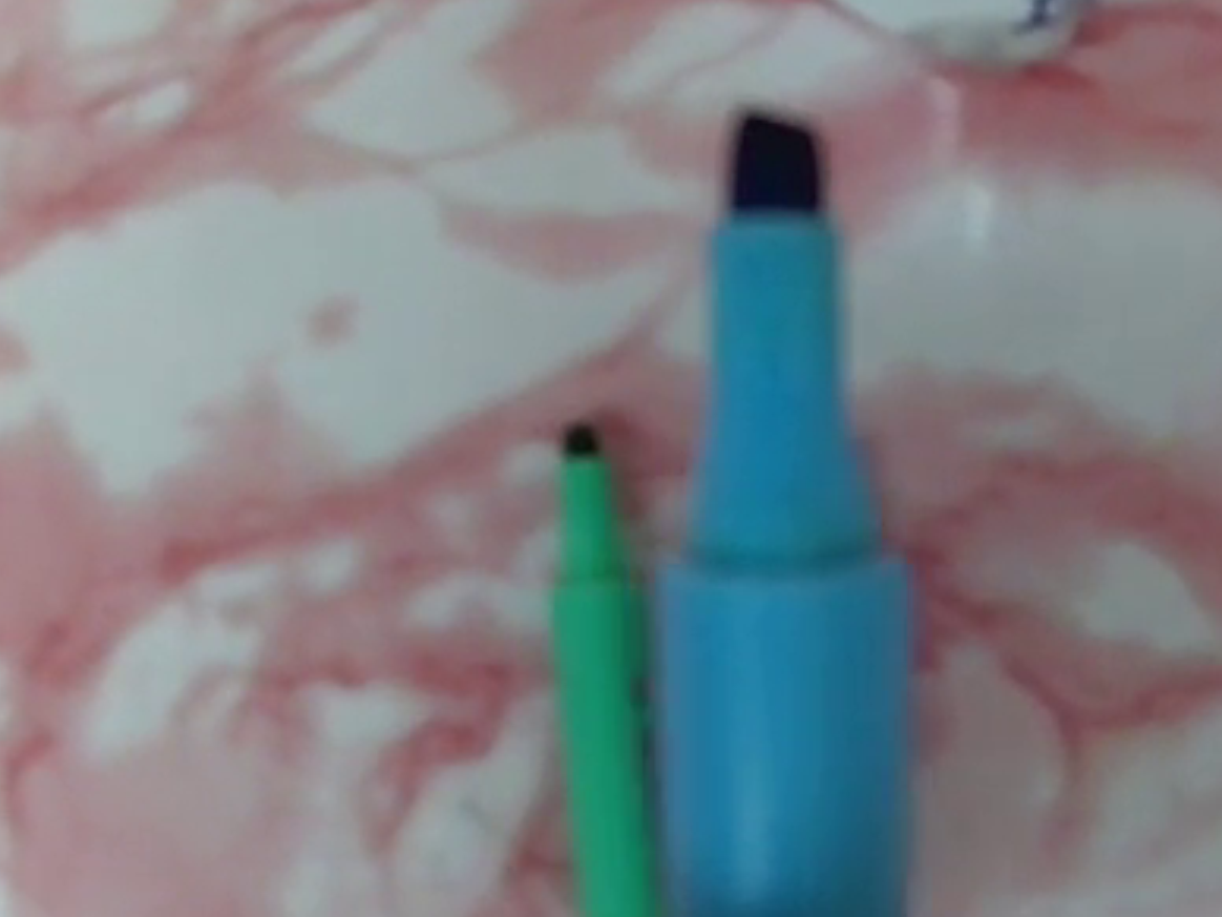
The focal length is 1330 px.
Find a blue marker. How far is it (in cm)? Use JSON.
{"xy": [788, 657], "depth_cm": 6.9}
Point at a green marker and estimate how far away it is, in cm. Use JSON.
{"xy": [596, 641], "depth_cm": 18.3}
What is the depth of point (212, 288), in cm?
21.6
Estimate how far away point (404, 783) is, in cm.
18.6
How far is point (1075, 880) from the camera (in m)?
0.18
